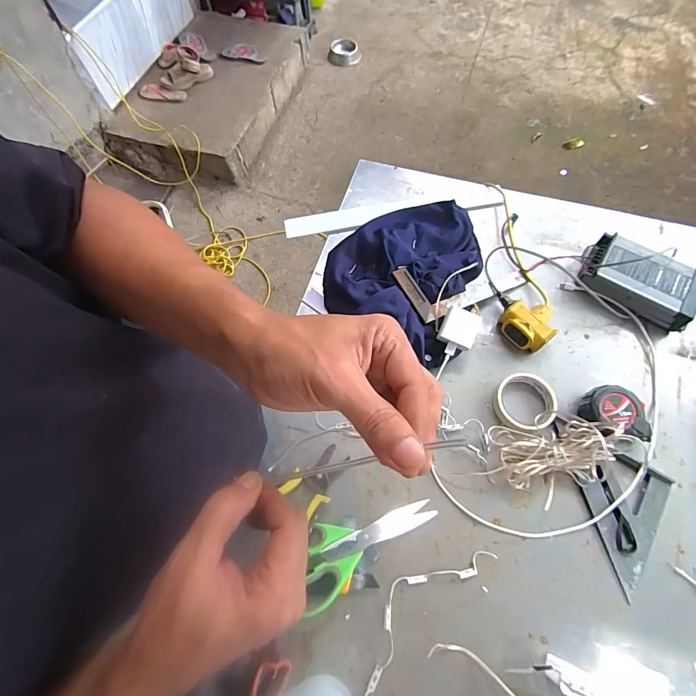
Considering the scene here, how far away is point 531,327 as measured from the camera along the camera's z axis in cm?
62.1

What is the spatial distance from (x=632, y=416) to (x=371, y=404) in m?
0.560

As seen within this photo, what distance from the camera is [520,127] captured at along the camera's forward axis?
1978 mm

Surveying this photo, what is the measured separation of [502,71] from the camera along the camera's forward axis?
2.184 meters

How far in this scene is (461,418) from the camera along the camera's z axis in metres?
0.608

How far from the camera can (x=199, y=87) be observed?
1960 mm

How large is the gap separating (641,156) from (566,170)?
453 millimetres

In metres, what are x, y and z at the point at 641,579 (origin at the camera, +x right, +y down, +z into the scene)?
(0.396, 0.312, 0.518)

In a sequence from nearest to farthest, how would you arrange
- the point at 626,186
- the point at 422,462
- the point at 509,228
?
1. the point at 422,462
2. the point at 509,228
3. the point at 626,186

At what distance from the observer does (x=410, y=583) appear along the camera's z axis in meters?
0.517

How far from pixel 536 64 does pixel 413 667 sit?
9.482 feet

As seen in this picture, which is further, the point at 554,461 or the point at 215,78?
the point at 215,78

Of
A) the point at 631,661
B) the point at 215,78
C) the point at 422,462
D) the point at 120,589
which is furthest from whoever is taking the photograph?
the point at 215,78

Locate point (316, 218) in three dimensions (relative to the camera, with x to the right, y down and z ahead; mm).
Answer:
(-63, -263, 767)

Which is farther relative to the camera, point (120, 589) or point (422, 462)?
point (120, 589)

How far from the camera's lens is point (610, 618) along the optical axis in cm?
49.8

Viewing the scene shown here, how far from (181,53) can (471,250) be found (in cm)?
222.4

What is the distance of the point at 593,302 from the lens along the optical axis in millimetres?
685

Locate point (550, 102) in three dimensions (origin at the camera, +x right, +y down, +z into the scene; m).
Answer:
(1.143, -1.389, 2.104)

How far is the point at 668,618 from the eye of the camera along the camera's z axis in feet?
1.653

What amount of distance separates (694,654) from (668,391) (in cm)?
35.9

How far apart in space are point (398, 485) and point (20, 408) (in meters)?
0.479
